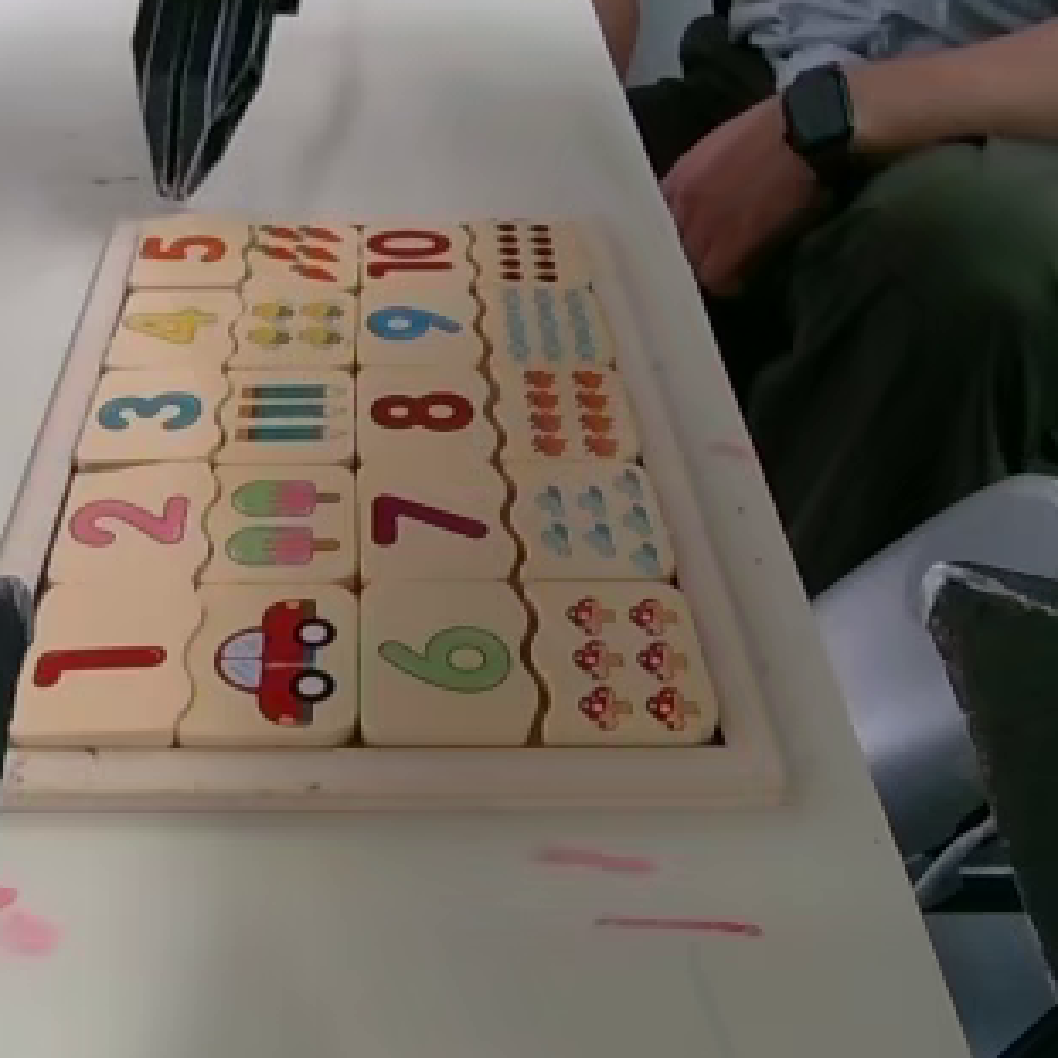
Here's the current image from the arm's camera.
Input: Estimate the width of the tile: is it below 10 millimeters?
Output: no
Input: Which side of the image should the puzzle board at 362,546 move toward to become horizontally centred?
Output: right
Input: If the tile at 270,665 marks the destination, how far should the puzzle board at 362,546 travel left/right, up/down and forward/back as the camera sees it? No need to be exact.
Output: 15 millimeters left, 18 millimeters down and 24 millimeters back
